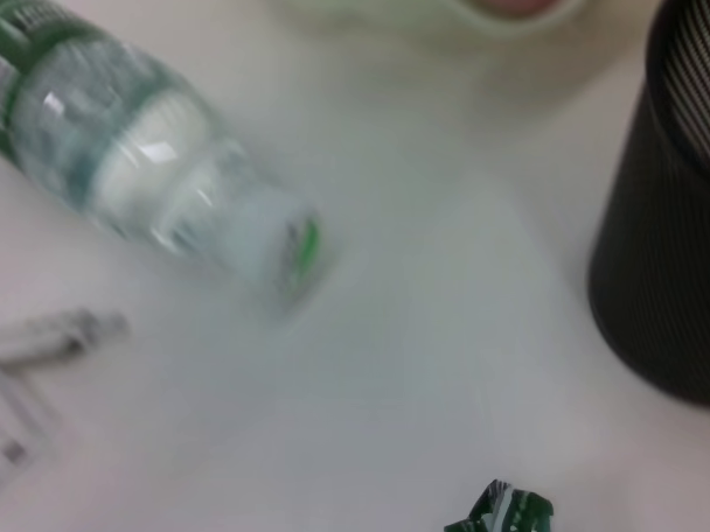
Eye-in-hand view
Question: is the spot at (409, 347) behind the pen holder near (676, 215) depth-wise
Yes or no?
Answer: yes

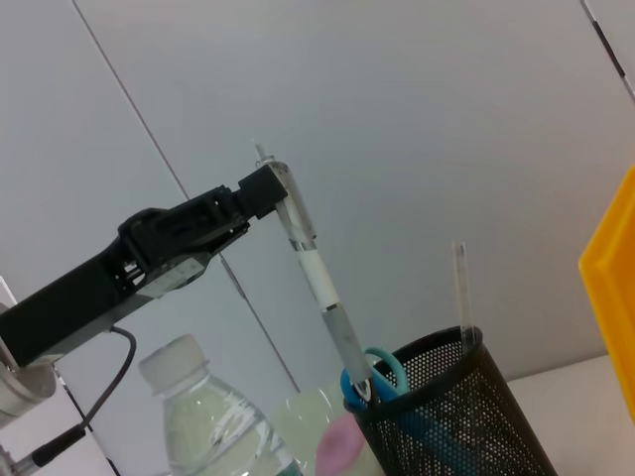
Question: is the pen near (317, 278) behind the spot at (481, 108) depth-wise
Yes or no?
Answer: no

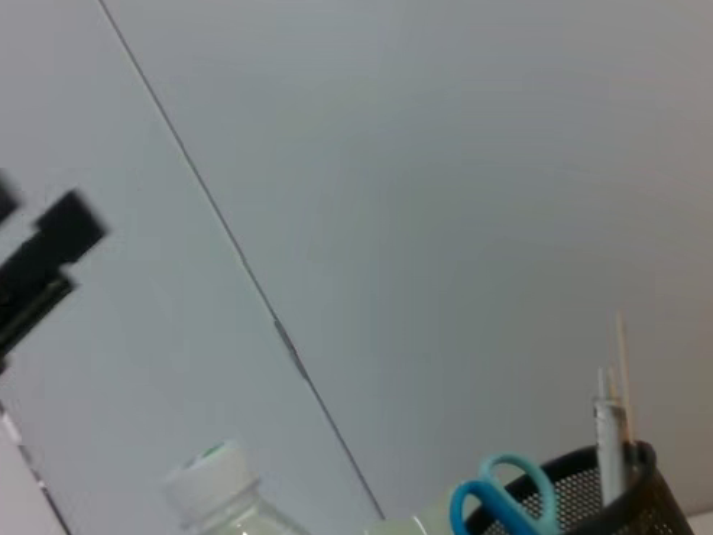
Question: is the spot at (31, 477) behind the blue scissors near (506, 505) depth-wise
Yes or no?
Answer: yes

